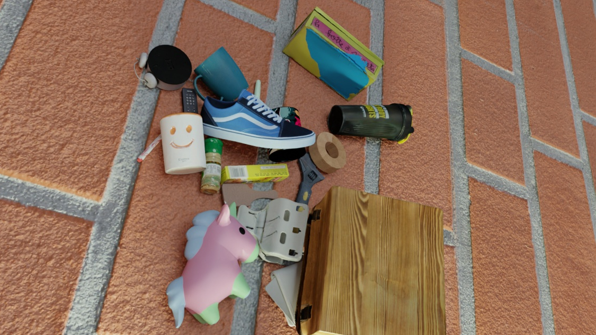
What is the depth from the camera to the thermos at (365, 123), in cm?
119.9
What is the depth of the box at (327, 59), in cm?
119.5
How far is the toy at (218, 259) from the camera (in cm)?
88.0
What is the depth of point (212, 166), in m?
0.96
